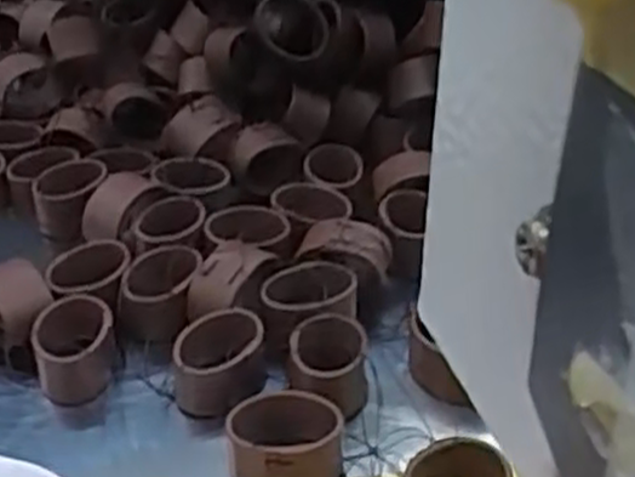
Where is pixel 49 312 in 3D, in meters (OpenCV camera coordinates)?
(-0.085, 0.024, 0.307)

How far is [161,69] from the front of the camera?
0.445m

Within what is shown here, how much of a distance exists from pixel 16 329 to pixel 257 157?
125 millimetres

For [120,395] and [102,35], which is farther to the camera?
[102,35]

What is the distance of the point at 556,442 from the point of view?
4.15 inches

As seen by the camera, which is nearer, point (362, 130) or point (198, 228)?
point (198, 228)

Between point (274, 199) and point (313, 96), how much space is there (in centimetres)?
6.4

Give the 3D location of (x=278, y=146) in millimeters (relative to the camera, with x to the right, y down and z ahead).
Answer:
(-16, -37, 393)

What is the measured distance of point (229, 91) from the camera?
418mm

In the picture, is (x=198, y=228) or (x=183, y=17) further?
(x=183, y=17)

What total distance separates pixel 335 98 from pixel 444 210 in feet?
0.894

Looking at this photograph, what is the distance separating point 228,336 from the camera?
299 millimetres

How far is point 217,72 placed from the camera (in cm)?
41.6

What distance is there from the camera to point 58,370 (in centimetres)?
29.3

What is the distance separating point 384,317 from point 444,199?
0.205 metres

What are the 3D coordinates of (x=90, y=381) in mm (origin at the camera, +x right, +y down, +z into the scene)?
(-70, 44, 298)

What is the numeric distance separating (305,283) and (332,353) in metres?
0.038

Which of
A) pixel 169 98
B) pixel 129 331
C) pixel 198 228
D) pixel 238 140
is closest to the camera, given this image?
pixel 129 331

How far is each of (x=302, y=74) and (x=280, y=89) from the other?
0.036ft

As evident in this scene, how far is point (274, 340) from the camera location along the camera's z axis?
11.65 inches

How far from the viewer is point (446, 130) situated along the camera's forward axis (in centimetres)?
14.0

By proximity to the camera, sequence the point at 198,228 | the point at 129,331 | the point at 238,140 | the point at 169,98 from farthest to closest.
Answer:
the point at 169,98 → the point at 238,140 → the point at 198,228 → the point at 129,331

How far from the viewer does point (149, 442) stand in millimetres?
286
